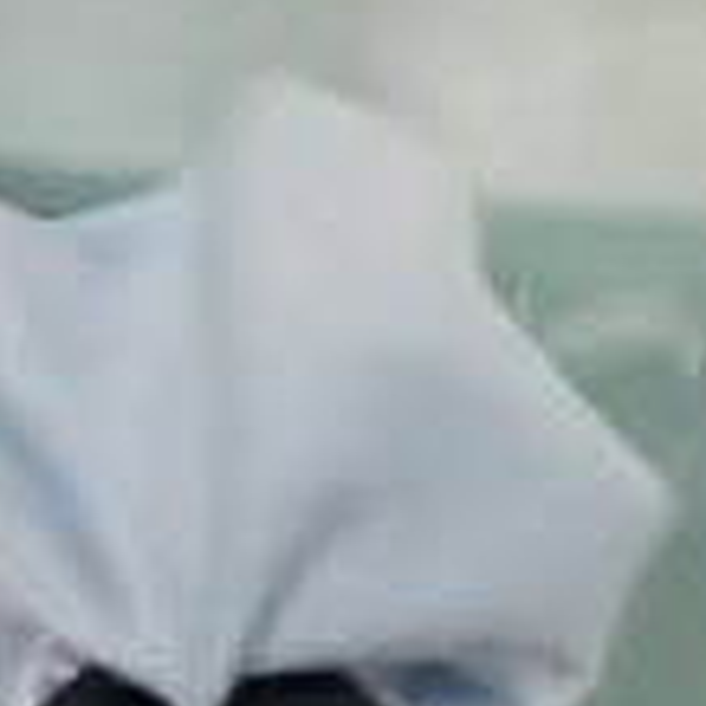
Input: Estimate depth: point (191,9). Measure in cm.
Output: ~28.3 cm
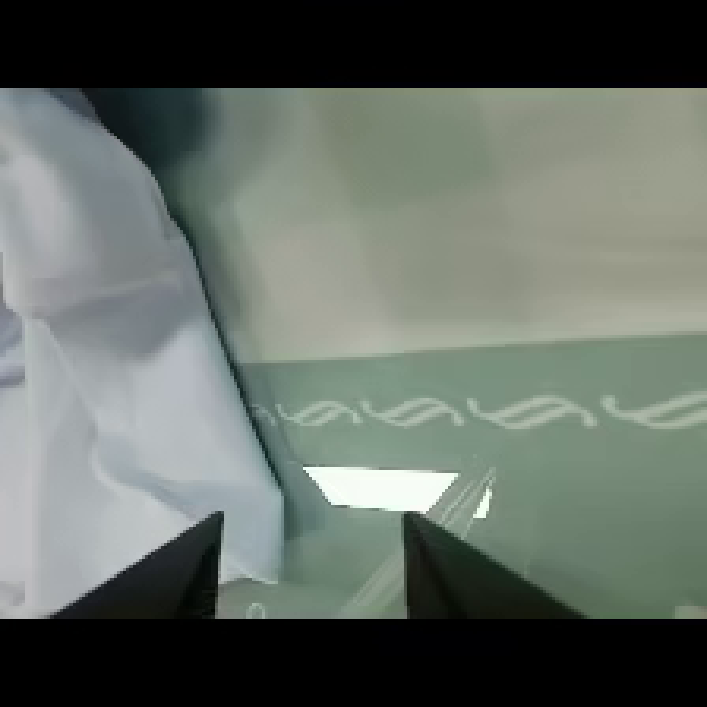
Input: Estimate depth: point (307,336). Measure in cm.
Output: ~22.5 cm
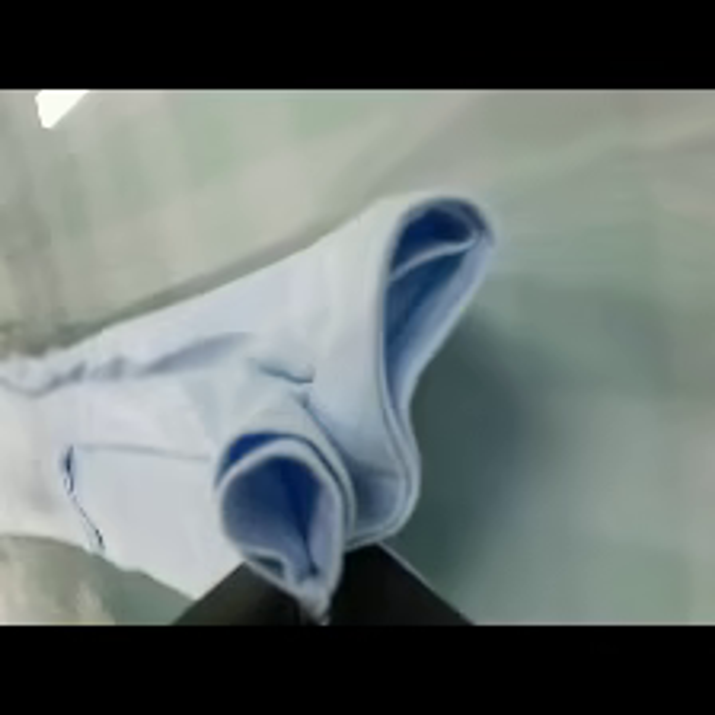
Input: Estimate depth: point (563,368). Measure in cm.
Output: ~17.8 cm
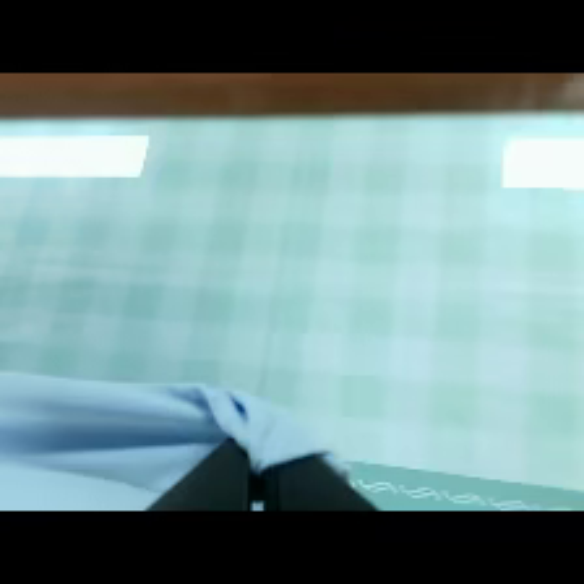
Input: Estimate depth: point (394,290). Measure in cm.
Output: ~57.9 cm
